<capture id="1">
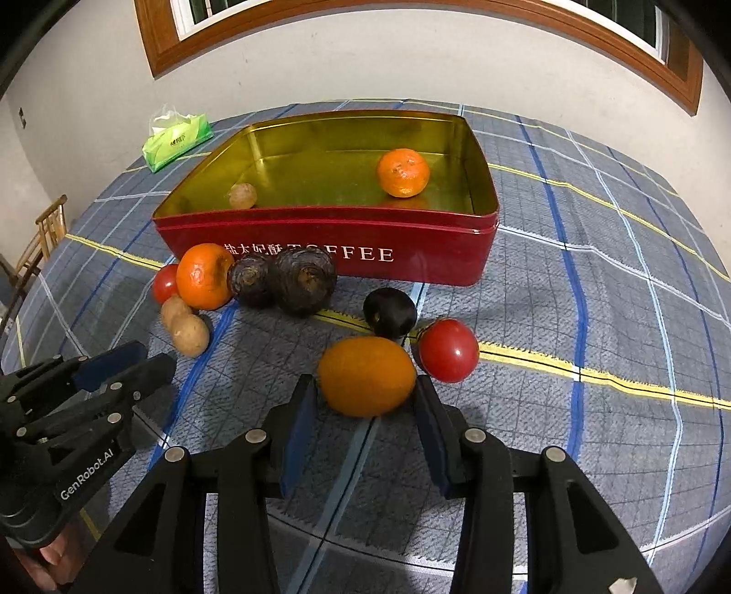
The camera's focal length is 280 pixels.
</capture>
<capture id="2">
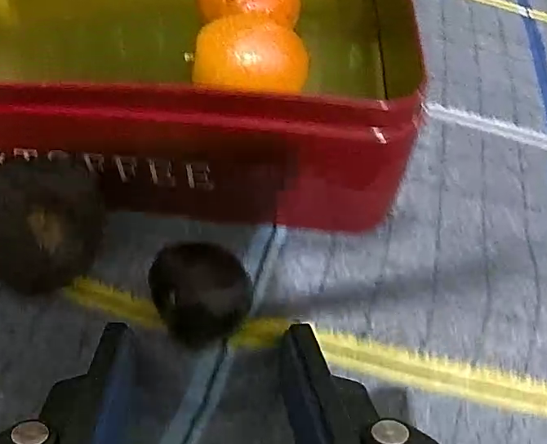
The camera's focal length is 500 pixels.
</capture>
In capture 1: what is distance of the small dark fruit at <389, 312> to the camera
13.2 cm
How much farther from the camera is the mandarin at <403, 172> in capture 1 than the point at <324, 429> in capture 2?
10.5 cm
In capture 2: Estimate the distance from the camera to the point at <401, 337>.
13.4 cm
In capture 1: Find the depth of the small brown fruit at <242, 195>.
20.8 cm
